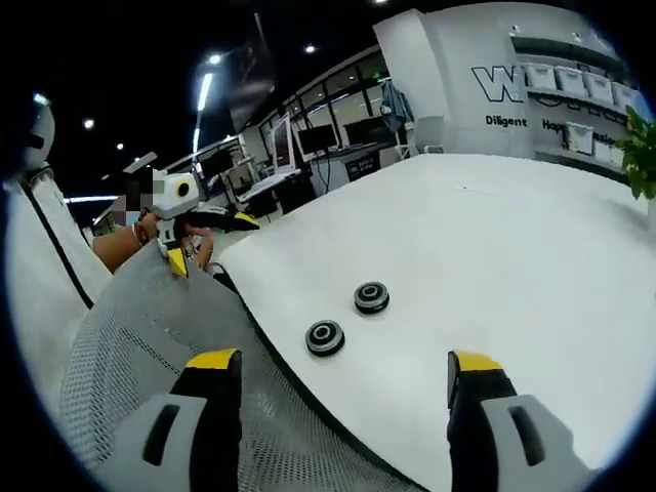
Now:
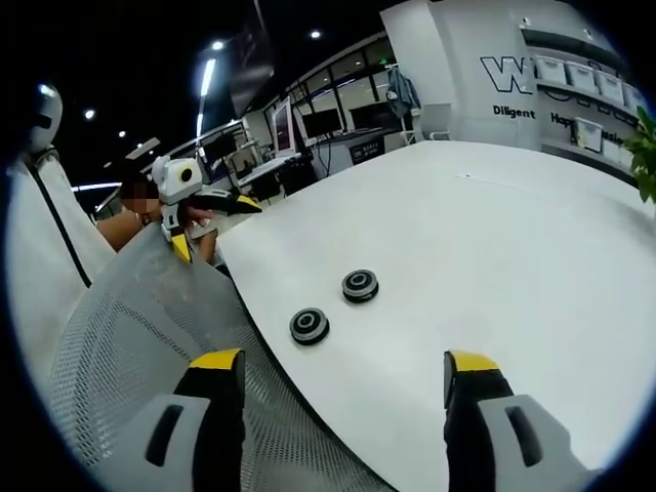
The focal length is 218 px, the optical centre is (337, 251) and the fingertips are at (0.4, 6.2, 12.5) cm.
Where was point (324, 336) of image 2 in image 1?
[340, 348]
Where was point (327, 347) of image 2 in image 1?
[343, 358]
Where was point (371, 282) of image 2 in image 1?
[382, 293]
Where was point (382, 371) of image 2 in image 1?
[398, 379]
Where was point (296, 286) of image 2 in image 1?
[305, 302]
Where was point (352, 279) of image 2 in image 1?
[363, 291]
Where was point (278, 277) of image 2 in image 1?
[284, 294]
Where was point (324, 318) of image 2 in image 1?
[339, 329]
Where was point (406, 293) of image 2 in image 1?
[415, 304]
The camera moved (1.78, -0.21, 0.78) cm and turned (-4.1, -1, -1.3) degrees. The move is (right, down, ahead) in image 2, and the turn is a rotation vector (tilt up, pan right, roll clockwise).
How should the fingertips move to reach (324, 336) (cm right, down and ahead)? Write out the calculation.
Same point in image 1: (340, 348)
Lens distortion: small
Without the rotation = (340, 348) rotated by (4.1, 1, 1.3) degrees = (342, 330)
Parallax in x = 342 - 324 = 18 px
Pixels from centre = 342 - 337 = 5 px
Depth = (focal length * move right - pixels from centre * move ahead) / parallax = (218 * 1.78 - 5 * 0.78) / 18 = (388.04 - 3.9) / 18 = 384.14 / 18 = 21.3 cm
Right of the camera ≈ -1.3 cm
Down from the camera ≈ 8.8 cm
From the fingertips = (right, down, depth) - fingertips = (-1.3, 8.8, 21.3) - (0.4, 6.2, 12.5) = (-1.7, 2.6, 8.8) cm
Is that point where the fingertips would close? no
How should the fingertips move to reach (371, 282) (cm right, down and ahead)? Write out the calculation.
Same point in image 1: (382, 293)
Lens distortion: small
Without the rotation = (382, 293) rotated by (4.1, 1, 1.3) degrees = (385, 278)
Parallax in x = 385 - 371 = 14 px
Pixels from centre = 385 - 337 = 48 px
Depth = (focal length * move right - pixels from centre * move ahead) / parallax = (218 * 1.78 - 48 * 0.78) / 14 = (388.04 - 37.44) / 14 = 350.6 / 14 = 25.0 cm
Right of the camera = (x - centre x) * depth / focal length = (371 - 337) * 25.0 / 218 = 3.9 cm
Down from the camera = (y - centre y) * depth / focal length = (282 - 251) * 25.0 / 218 = 3.6 cm
From the fingertips = (right, down, depth) - fingertips = (3.9, 3.6, 25.0) - (0.4, 6.2, 12.5) = (3.5, -2.6, 12.5) cm
Is that point where the fingertips would close? no
